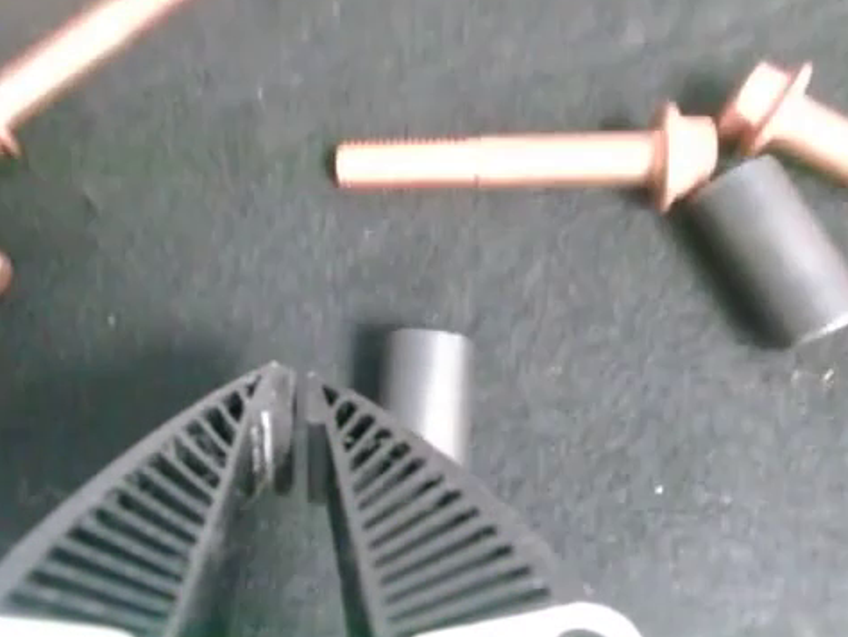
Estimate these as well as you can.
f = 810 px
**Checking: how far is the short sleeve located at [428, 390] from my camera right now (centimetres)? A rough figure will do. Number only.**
15

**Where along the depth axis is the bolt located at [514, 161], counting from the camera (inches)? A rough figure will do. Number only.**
7

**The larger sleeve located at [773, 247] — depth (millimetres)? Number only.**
157

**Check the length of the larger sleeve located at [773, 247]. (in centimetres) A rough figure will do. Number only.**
4

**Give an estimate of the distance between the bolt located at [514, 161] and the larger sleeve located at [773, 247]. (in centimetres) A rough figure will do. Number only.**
5

